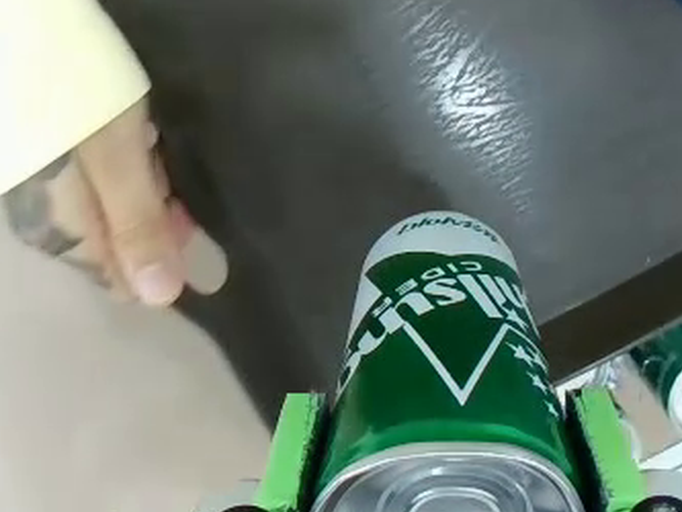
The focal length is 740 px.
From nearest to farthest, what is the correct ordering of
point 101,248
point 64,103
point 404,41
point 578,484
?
point 578,484, point 64,103, point 101,248, point 404,41

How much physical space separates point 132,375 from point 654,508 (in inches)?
18.12

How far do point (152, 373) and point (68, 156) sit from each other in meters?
0.297

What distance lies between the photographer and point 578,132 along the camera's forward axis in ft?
0.989

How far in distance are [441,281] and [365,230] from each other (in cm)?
15.1

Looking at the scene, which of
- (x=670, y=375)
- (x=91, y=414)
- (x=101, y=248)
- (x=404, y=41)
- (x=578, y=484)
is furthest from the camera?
(x=91, y=414)

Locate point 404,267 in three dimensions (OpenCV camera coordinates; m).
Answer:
(0.015, 0.003, 0.179)

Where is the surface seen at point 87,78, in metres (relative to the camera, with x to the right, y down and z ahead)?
(-0.088, -0.061, 0.242)

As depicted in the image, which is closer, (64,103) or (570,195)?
(64,103)

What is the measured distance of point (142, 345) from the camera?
509 mm

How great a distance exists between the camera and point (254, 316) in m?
0.322

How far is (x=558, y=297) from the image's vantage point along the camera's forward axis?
1.054 feet

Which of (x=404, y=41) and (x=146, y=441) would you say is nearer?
(x=404, y=41)

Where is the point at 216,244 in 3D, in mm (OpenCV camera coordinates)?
(-53, -5, 313)

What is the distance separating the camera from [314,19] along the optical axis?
0.294 meters

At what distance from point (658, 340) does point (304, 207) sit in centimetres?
21.8

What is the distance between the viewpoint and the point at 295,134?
0.306 metres

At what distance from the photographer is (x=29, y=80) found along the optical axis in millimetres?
234

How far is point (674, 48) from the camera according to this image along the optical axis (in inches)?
11.42

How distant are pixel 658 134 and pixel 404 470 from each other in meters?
0.242

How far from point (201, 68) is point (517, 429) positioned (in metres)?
0.230

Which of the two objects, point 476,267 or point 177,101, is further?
point 177,101

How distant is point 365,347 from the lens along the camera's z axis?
0.496 feet
